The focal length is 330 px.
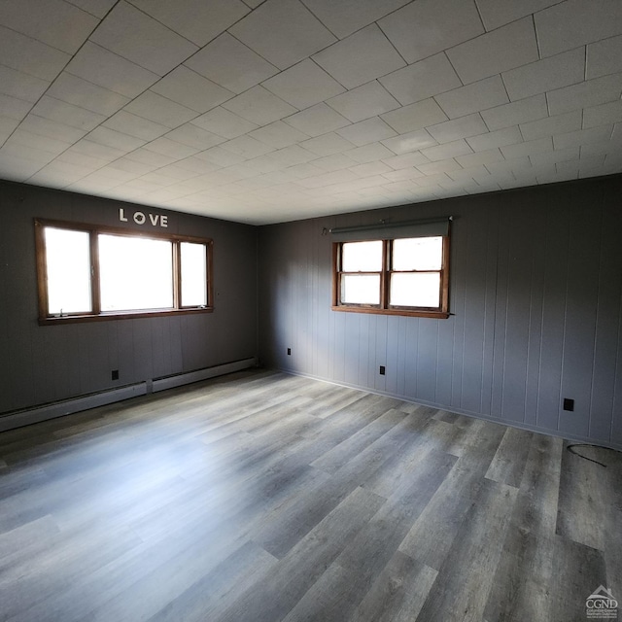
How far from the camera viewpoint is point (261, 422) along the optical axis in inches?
144

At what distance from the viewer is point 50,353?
12.3 ft

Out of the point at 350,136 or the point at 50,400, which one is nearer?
the point at 350,136

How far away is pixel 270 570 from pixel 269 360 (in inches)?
173

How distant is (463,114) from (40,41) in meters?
2.13

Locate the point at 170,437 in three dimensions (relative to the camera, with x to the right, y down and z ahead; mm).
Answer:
(-1373, 1240, 3256)

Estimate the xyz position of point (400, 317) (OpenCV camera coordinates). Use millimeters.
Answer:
(1190, 84, 4406)

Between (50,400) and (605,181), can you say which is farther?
(50,400)

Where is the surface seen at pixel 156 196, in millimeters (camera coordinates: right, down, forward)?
(-1848, -1370, 3994)

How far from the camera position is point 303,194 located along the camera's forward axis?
12.6ft

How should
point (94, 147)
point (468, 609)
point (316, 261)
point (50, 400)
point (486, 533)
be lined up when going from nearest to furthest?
point (468, 609) < point (486, 533) < point (94, 147) < point (50, 400) < point (316, 261)

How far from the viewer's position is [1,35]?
4.44 feet

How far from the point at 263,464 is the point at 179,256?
336cm

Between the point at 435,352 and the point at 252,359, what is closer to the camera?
the point at 435,352

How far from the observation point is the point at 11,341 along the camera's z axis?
11.4 feet

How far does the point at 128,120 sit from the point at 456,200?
11.1 feet

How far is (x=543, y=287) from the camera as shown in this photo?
3418 millimetres

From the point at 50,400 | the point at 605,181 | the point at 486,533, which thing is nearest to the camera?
the point at 486,533

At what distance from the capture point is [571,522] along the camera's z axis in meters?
2.14

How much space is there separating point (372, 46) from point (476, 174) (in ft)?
6.94

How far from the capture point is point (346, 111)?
1.96m

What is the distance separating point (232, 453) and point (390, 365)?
2426 mm

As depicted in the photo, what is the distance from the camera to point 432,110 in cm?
194
